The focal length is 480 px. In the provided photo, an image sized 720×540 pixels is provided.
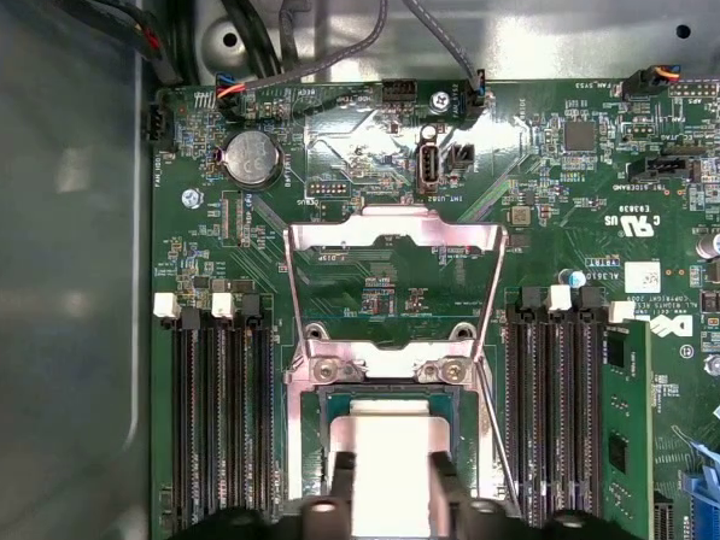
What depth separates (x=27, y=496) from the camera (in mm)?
121

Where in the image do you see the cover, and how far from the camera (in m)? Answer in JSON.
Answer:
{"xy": [385, 229], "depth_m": 0.176}

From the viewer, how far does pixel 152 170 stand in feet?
0.602

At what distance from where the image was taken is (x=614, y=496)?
0.527 ft

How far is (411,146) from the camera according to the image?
18.1 cm

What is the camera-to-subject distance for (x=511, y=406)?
17.3cm

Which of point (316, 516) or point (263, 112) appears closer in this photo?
point (316, 516)

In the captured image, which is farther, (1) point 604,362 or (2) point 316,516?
(1) point 604,362

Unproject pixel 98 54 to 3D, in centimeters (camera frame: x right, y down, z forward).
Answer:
(-8.5, -7.0, 15.4)

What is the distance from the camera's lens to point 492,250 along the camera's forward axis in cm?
17.8

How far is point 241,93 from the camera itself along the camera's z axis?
0.600 ft

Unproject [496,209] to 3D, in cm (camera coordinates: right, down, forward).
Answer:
(5.1, -2.3, 17.9)

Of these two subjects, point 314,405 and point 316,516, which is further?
point 314,405

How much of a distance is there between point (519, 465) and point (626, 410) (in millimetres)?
43

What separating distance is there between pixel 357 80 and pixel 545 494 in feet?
0.575

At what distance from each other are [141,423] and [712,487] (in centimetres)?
20.3

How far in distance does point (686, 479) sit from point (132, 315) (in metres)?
0.212

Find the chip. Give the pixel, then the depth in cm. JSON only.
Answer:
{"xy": [391, 442], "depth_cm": 16.1}

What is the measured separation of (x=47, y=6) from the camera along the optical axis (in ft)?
0.427
